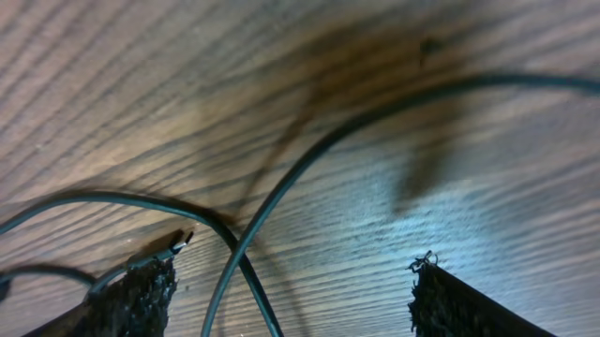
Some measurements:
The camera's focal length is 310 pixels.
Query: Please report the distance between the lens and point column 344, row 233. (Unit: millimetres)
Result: 121 mm or so.
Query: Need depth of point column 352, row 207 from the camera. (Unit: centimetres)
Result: About 11.5 cm.
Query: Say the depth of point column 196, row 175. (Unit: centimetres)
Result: Roughly 12.2 cm from the viewpoint.
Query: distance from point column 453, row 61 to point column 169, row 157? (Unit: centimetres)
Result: Roughly 10.6 cm.
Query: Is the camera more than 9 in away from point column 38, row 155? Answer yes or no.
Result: No
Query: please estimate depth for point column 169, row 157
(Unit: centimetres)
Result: Its depth is about 12.1 cm.
